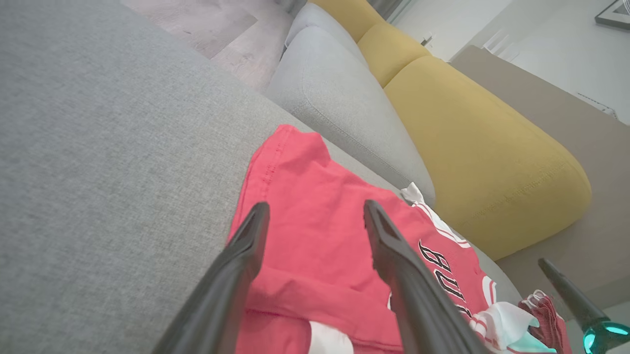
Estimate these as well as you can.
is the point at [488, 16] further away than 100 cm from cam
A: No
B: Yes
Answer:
B: Yes
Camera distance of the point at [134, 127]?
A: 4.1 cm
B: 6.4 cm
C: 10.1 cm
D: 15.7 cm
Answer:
D: 15.7 cm
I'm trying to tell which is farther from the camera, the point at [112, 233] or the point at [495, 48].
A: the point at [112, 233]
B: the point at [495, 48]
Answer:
B: the point at [495, 48]
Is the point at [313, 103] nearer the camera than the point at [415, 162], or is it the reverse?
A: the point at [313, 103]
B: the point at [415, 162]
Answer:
A: the point at [313, 103]
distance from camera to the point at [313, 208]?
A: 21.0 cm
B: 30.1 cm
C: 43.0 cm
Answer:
A: 21.0 cm
